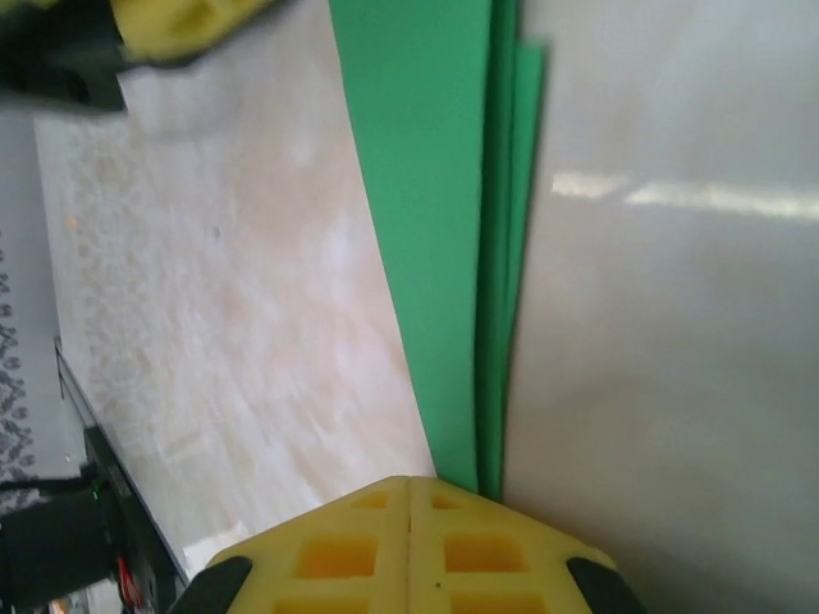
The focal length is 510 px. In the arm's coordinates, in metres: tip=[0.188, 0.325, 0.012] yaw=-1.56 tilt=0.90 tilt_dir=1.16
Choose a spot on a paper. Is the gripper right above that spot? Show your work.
Paper: pixel (422, 192)
Going straight down, the gripper lands at: (433, 493)
Gap right in the picture ≈ 0.005 m (measured parallel to the ground, though from here the point appears left of the landing spot)
Gap up in the picture ≈ 0.056 m
Picture right, in the arm's axes = (cos(yaw), sin(yaw)) = (cos(-1.56), sin(-1.56)) = (0.011, -1.000)
Picture up, in the arm's axes = (-sin(yaw), cos(yaw)) = (1.000, 0.011)
Move = gap right * picture right + gap up * picture up = 0.005 * (0.011, -1.000) + 0.056 * (1.000, 0.011) = (0.056, -0.004) m
New position = tip + move = (0.188, 0.325) + (0.056, -0.004) = (0.244, 0.321) m
Distance to move = sqrt(0.056^2 + (-0.004)^2) = 0.056 m
Lined up (within 0.02 m)? 0.056 >= 0.02, so no
